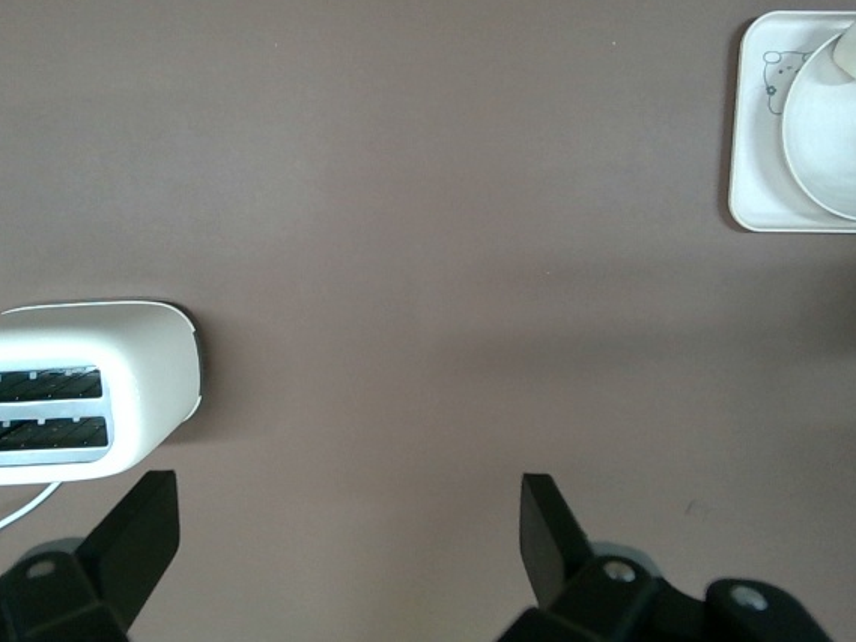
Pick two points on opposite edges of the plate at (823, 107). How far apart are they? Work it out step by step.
Actual span ≈ 16.3 cm
Edges: (822, 45), (822, 206)
Apparent span = 206 − 45 = 161 px
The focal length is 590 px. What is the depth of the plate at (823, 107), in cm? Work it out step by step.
Distance from the camera = focal length × actual span ÷ apparent span = 590 × 16.3 ÷ 161 = 59.7 cm
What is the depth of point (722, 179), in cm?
61.2
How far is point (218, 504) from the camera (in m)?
0.65
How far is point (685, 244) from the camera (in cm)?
61.9
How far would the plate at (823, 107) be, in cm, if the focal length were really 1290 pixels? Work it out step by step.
Distance from the camera = focal length × actual span ÷ apparent span = 1290 × 16.3 ÷ 161 = 130.6 cm
